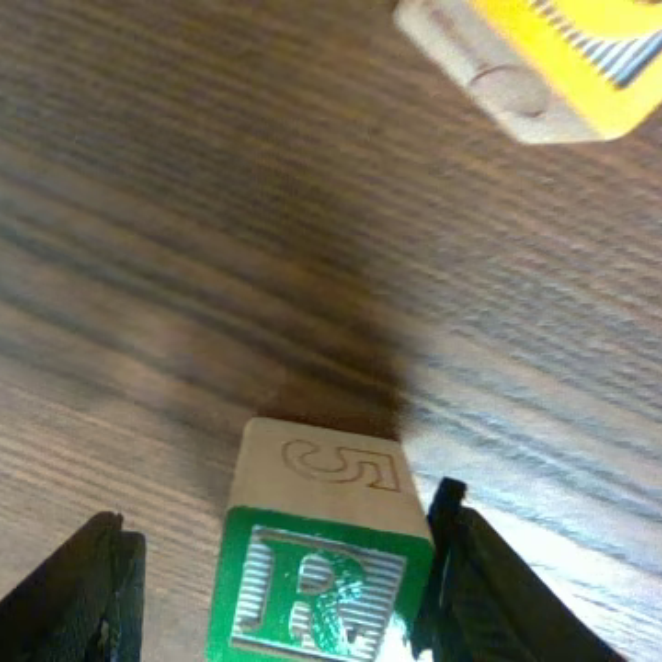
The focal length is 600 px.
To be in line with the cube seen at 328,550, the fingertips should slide 0.01 metres right.
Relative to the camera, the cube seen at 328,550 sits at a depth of 0.08 metres.
